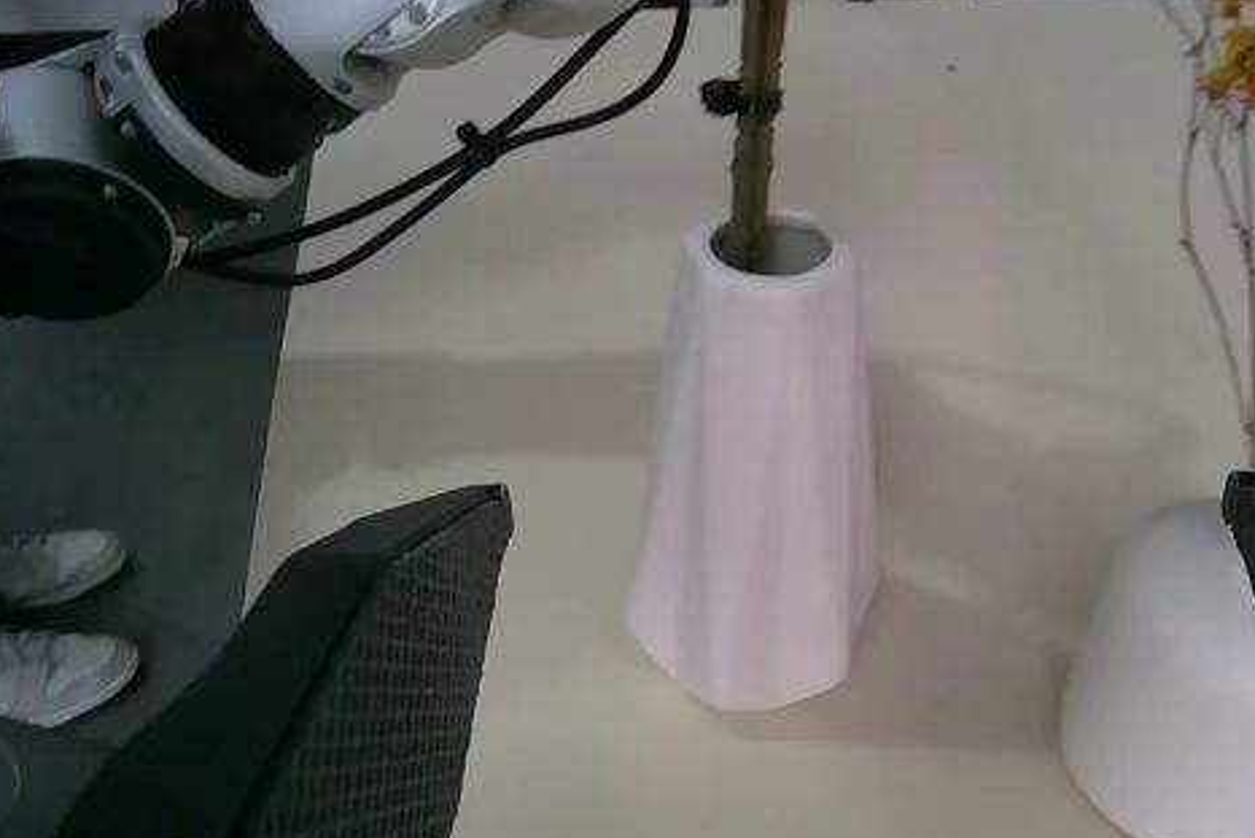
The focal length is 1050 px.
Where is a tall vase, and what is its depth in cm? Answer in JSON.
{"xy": [758, 575], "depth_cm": 30.5}
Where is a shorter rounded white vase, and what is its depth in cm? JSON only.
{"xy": [1175, 728], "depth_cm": 28.6}
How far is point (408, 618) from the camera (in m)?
0.076
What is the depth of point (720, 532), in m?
0.291
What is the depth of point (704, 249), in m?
0.259
